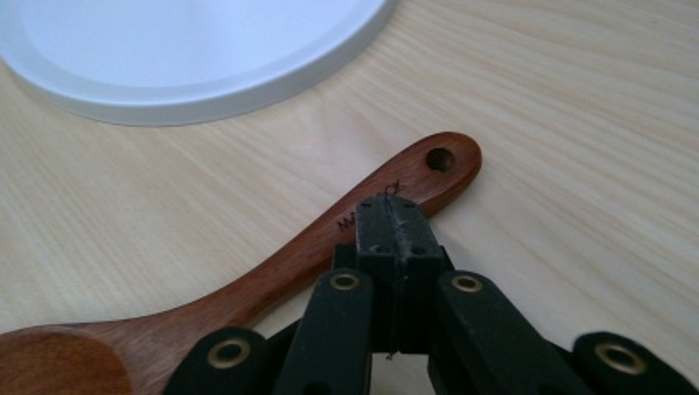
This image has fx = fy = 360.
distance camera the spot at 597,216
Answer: 0.124 meters
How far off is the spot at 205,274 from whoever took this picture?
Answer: 0.120 meters
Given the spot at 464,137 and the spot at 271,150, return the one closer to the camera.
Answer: the spot at 464,137
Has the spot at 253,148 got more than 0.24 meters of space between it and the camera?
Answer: nope
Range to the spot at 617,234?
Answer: 0.121 meters
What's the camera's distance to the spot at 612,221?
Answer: 0.123 meters
